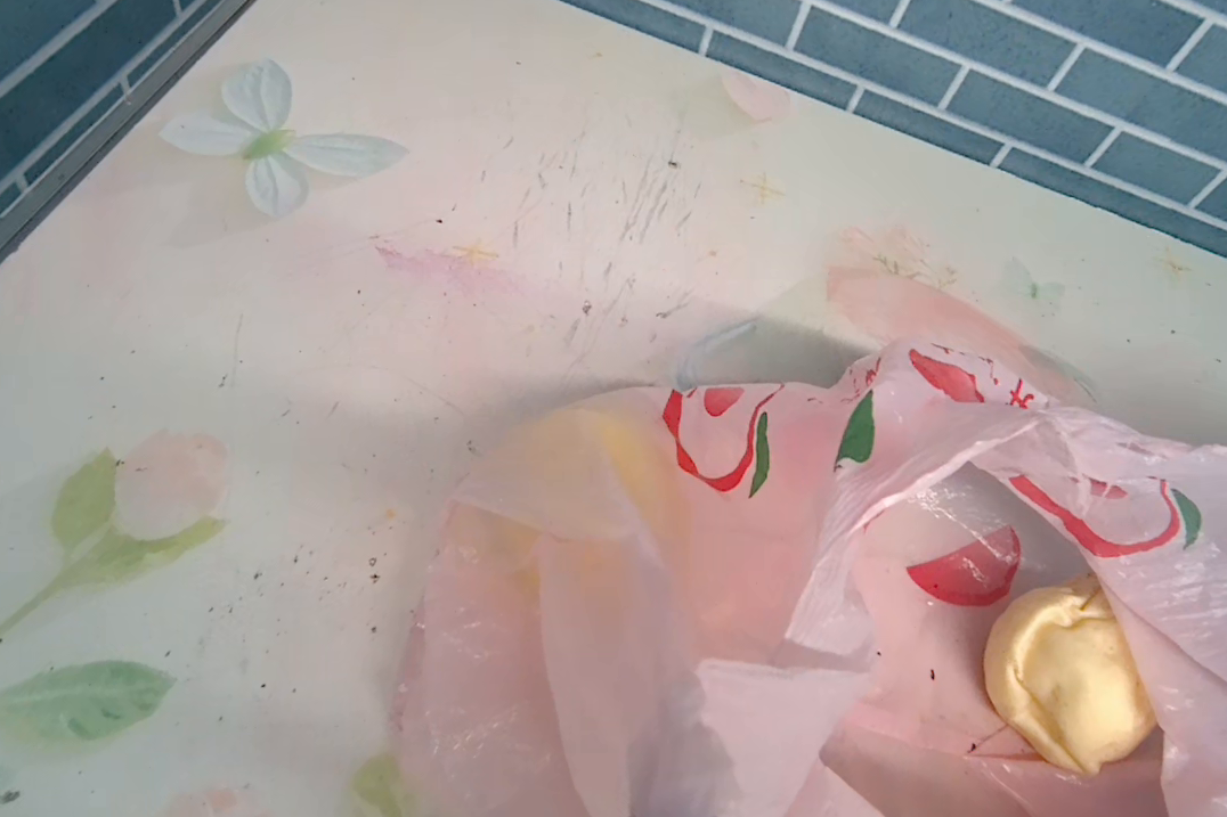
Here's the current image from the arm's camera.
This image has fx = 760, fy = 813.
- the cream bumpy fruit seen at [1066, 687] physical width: 2.2 in
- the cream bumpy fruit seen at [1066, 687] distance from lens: 11.9 in
